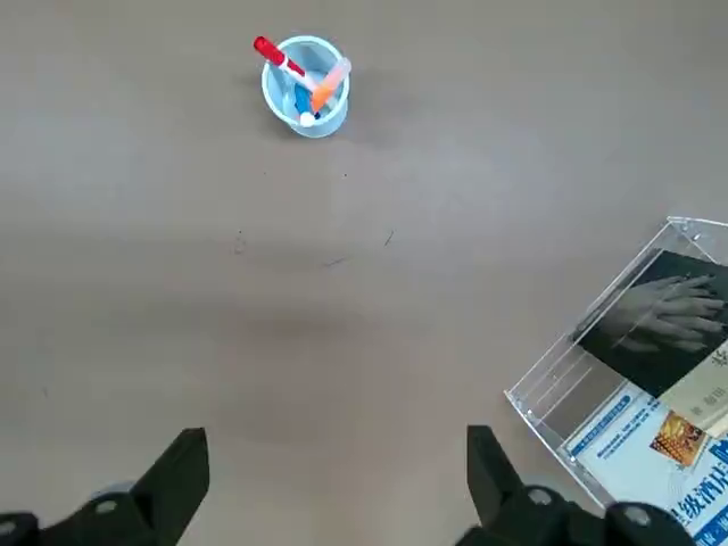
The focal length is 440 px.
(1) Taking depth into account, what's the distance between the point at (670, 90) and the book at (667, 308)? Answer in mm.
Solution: I'd say 273mm.
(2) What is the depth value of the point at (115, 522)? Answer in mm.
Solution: 90mm or so.
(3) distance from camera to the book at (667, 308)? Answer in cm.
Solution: The camera is 49.9cm from the book at (667, 308).
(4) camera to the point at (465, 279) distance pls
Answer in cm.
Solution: 58.1cm, roughly.
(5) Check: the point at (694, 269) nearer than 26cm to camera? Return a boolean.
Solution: false
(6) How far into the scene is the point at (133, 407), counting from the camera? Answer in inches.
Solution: That's 24.2in.
